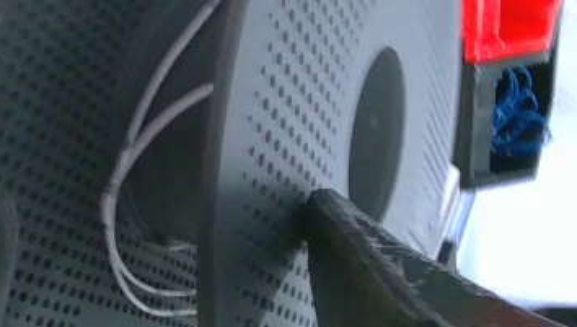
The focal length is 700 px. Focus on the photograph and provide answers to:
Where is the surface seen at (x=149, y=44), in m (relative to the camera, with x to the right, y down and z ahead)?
(-0.041, -0.035, 0.199)

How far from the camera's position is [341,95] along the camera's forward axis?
0.161 metres

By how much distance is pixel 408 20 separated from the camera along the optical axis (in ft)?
0.680

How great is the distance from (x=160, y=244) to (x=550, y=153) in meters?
0.709

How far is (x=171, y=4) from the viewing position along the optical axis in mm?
206

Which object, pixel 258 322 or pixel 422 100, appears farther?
pixel 422 100

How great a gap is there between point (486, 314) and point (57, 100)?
0.119 metres

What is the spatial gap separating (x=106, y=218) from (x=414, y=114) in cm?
10.5

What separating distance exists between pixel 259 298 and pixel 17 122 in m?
0.071

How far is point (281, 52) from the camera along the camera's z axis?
12.9cm

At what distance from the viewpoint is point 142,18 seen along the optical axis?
0.194 m

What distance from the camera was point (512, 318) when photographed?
0.086 m

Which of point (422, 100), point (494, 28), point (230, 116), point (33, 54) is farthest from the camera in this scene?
point (494, 28)

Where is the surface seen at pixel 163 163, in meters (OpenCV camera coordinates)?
(-0.039, 0.000, 0.212)

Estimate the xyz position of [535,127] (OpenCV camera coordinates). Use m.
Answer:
(0.215, -0.034, 0.651)

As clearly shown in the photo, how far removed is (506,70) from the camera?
60.2cm

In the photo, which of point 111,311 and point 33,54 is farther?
point 111,311

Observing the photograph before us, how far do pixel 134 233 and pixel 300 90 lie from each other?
0.092 meters

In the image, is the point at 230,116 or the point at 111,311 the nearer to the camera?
the point at 230,116

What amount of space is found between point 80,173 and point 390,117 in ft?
0.326

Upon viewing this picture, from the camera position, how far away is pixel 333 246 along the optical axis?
0.124 meters

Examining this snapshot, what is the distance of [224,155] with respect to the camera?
11.6cm

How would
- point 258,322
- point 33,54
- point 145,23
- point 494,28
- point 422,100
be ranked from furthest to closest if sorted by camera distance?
point 494,28 → point 422,100 → point 145,23 → point 33,54 → point 258,322
